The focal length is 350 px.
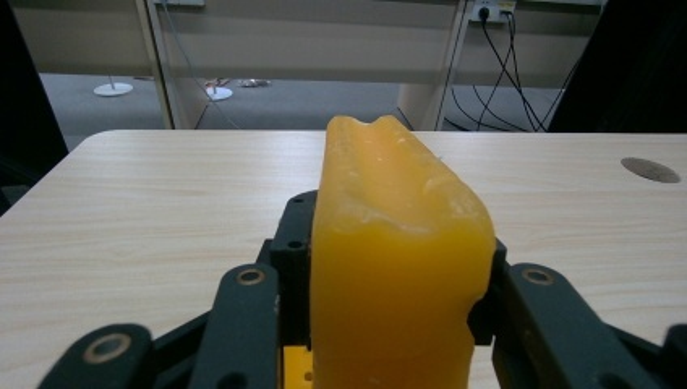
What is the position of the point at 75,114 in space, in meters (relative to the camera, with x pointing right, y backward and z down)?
(-1.408, -1.837, -0.420)

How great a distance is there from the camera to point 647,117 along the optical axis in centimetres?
118.6

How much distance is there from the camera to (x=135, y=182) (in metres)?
0.293

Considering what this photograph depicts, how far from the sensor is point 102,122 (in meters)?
1.797

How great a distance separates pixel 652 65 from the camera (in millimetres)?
1127

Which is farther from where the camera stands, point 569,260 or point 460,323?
point 569,260

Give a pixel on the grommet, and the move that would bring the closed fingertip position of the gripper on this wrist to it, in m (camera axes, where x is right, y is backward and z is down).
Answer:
(652,169), offset (0.349, -0.291, -0.035)

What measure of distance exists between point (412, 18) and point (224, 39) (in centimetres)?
80.0

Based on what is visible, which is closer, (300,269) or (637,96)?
(300,269)

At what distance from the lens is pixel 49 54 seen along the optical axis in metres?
1.365

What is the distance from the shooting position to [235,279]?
0.239 feet

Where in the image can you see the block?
(397,268)

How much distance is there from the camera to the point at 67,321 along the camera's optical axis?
186 millimetres

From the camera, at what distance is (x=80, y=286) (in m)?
0.204

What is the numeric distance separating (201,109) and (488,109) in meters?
1.767

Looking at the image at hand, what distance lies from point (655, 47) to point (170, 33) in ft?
5.661

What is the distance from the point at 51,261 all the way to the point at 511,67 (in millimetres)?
1988

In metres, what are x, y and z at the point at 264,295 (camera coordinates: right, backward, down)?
(-0.015, -0.068, 0.020)

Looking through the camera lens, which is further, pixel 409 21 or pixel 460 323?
pixel 409 21
